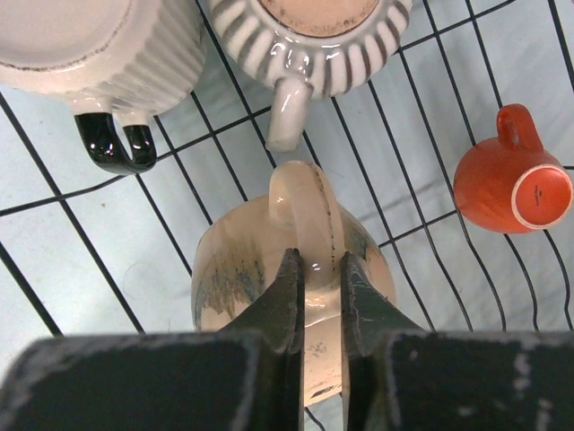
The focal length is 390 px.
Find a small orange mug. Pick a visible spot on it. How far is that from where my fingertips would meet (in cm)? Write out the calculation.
Where the fingertips would meet: at (330, 263), depth ≈ 14.9 cm
Small orange mug: at (513, 184), depth ≈ 21.6 cm
Forward = object depth - fingertip depth = 21.6 - 14.9 = 6.7 cm
Right of the fingertips ≈ 10.2 cm
Down from the fingertips ≈ -3.6 cm
Total distance = √(forward² + right² + down²) = √(6.7² + 10.2² + (-3.6)²) = 12.7 cm
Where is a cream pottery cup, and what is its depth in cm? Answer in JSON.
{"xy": [300, 206], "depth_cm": 13.9}
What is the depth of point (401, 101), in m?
0.277
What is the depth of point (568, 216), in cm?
31.4
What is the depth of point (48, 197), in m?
0.253
